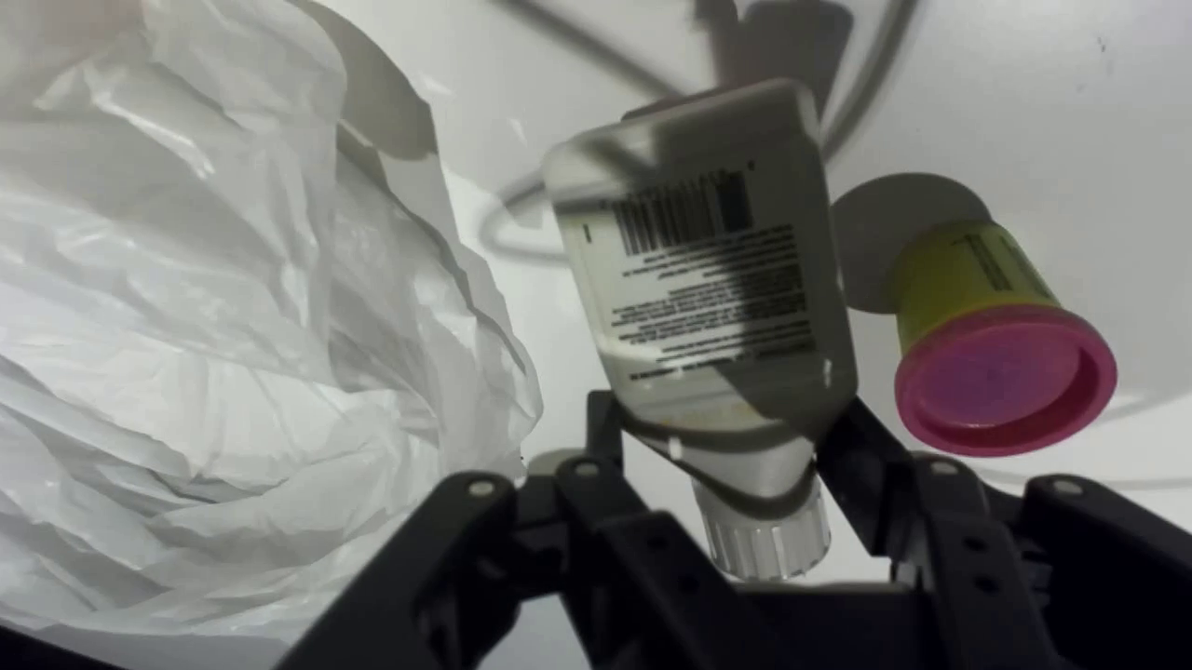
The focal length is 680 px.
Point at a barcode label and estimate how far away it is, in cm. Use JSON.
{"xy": [693, 210], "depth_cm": 14.5}
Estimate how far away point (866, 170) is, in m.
0.203
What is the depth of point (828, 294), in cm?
14.9
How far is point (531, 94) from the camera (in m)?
0.201
